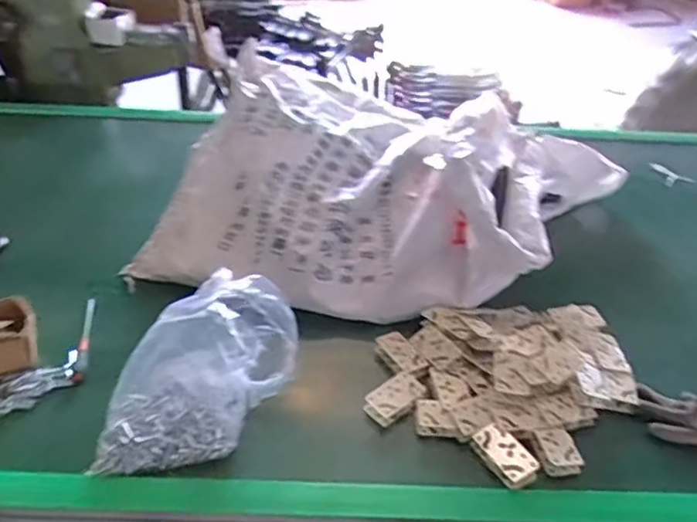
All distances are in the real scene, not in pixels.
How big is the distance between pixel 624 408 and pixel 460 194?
382 millimetres

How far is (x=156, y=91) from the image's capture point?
92.20 inches

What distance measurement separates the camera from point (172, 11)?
5.947 ft

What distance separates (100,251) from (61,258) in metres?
0.062

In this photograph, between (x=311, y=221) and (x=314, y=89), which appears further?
(x=314, y=89)

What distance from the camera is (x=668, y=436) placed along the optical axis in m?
0.775

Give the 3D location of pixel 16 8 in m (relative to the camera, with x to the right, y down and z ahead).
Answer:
(-0.919, -0.699, 1.682)

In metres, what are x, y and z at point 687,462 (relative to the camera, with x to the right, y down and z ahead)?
(0.422, 0.251, 0.756)

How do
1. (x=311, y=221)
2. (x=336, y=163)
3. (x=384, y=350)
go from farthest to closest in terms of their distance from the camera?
(x=336, y=163) > (x=311, y=221) > (x=384, y=350)

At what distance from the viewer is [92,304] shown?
0.944 meters

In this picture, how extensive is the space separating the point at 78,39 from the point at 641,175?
5.099ft

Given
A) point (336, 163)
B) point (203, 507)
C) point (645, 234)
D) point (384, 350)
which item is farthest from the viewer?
point (645, 234)

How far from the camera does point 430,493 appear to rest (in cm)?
70.3

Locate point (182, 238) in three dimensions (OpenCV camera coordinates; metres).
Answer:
(-0.274, -0.036, 1.004)

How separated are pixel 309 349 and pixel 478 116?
1.552ft

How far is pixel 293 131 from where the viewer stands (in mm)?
1043

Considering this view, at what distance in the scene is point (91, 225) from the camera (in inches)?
43.51

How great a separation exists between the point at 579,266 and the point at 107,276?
905 millimetres

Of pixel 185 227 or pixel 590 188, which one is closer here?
pixel 185 227

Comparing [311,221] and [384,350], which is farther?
[311,221]

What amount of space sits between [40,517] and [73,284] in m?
0.402

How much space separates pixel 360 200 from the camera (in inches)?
40.10

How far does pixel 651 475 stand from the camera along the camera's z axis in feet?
2.411
